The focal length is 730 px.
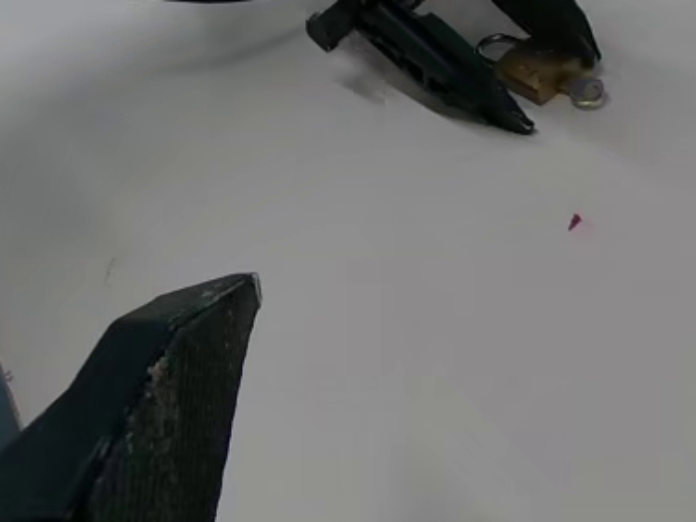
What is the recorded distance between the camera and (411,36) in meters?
0.250

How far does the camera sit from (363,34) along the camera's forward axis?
266mm

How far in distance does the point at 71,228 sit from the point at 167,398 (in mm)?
206

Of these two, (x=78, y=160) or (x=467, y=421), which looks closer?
(x=467, y=421)

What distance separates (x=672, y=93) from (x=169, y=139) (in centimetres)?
18.2

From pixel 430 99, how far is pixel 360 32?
0.120 feet

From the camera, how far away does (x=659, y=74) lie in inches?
9.49

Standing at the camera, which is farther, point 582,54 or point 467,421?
point 582,54

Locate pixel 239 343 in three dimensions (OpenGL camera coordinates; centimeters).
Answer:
(-1.4, -1.1, -9.9)

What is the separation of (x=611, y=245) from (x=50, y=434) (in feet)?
0.559

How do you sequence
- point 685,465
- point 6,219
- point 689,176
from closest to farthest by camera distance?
1. point 685,465
2. point 689,176
3. point 6,219

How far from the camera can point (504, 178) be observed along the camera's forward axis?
0.229 meters

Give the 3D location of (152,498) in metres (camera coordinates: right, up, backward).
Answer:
(-0.018, -0.022, -0.072)

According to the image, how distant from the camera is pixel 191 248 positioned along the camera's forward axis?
0.243 m

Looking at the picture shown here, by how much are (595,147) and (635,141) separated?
0.013m

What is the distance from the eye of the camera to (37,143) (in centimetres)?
29.6

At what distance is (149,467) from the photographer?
7.1 centimetres

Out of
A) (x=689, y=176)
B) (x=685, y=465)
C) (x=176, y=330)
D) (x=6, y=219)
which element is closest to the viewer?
(x=176, y=330)

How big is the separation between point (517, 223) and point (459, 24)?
10.9 cm

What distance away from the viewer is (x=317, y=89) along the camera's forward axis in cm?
27.7

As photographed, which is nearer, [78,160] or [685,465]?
[685,465]

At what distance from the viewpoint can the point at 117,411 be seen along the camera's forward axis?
0.067 m

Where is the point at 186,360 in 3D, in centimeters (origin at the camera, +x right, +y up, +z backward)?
(-1.6, -1.0, -7.8)
